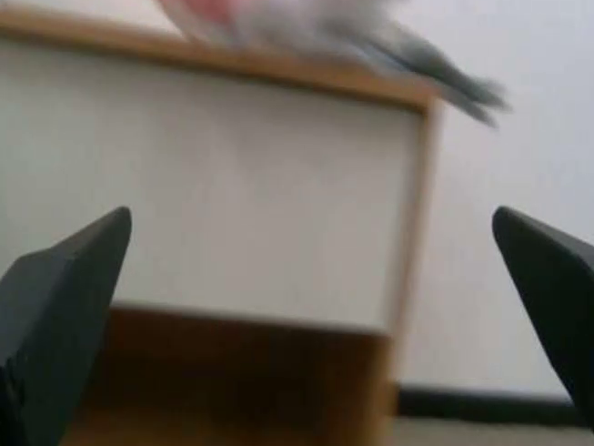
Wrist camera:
> Estimate the camera's range to the spot at pixel (376, 291). (Unit: centimetres) A rough figure will do. Digits only.
39
> Estimate the camera's range to the spot at pixel (21, 28). (Unit: centimetres) A rough figure will do. Digits only.
29
> Estimate the camera's range to the spot at pixel (336, 20). (Unit: centimetres) A rough figure will do. Digits only.
34
> Estimate the camera's range to the spot at pixel (313, 45). (Unit: centimetres) A rough figure will do. Digits only.
33
> Estimate the camera's range to the spot at pixel (253, 194). (Unit: centimetres) A rough figure will do. Digits only.
35
> Estimate the camera's range to the spot at pixel (3, 27). (Unit: centimetres) A rough figure will do. Digits only.
29
> Find the depth of the spot at pixel (377, 232). (Unit: centimetres) A rough figure will do. Digits only.
38
> If you stretched a string from the spot at pixel (376, 291) straight to the spot at pixel (313, 45), how long would it be? (Unit: centimetres) A rough figure will do. Digits only.
17
